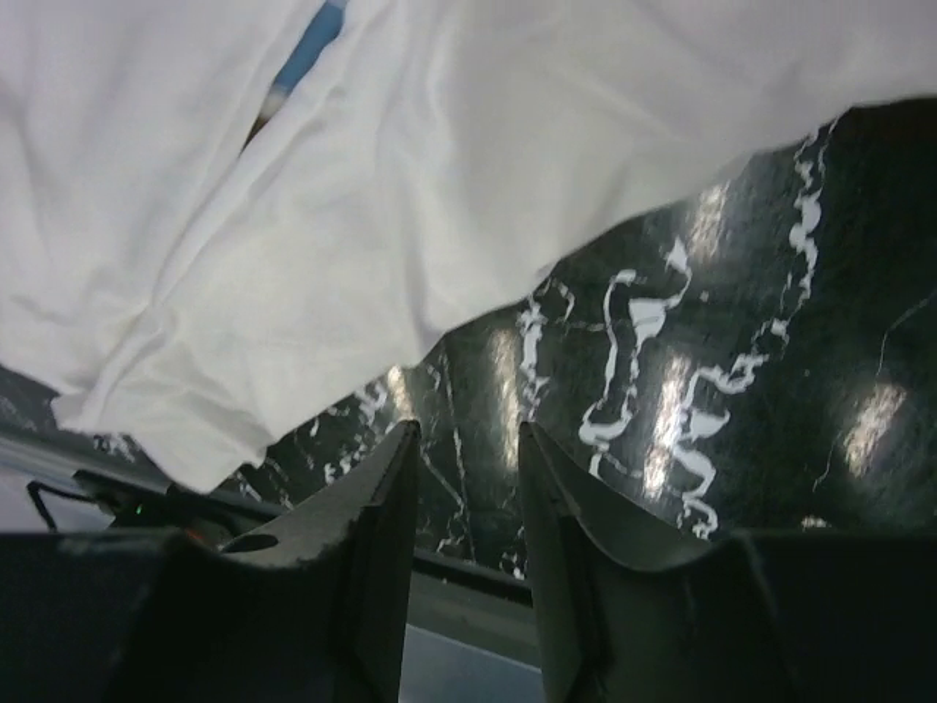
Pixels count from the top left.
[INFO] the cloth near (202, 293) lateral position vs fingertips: 0.135 m left
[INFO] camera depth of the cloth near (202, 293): 0.288 m
